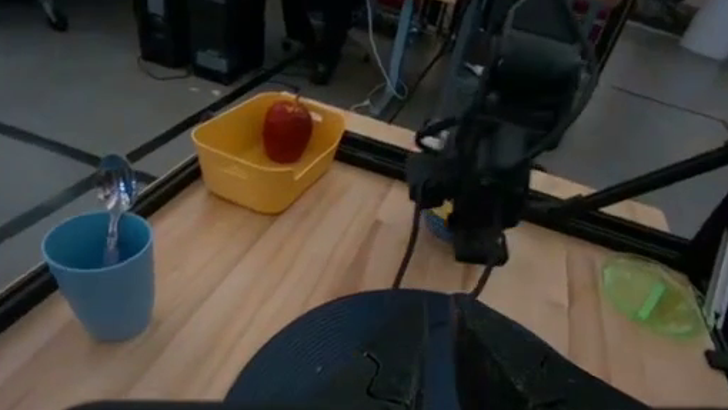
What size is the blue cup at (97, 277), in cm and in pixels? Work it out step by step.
Real size ≈ 11.2 cm
Edges: (97, 213), (97, 339)
Apparent size = 339 - 213 = 126 px
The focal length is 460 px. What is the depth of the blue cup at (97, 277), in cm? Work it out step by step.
Distance = focal length · real size / apparent size = 460 · 11.2 / 126 = 40.9 cm
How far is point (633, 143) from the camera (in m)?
3.539
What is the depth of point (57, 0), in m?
3.366
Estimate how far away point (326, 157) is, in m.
0.673
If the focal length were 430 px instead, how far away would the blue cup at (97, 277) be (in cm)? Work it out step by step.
Distance = focal length · real size / apparent size = 430 · 11.2 / 126 = 38.2 cm
